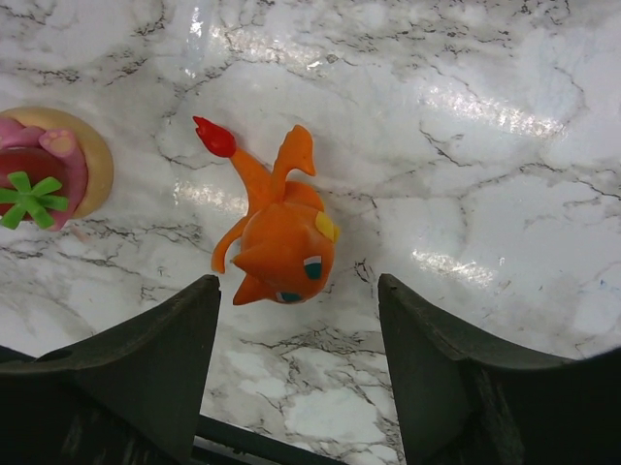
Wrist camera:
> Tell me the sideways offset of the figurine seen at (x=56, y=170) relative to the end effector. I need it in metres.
left by 0.101
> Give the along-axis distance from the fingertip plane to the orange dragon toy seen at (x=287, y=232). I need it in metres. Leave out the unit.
0.008
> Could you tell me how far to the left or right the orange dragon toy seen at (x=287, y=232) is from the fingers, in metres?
left by 0.003
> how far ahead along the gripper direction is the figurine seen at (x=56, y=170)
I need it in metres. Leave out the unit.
0.042
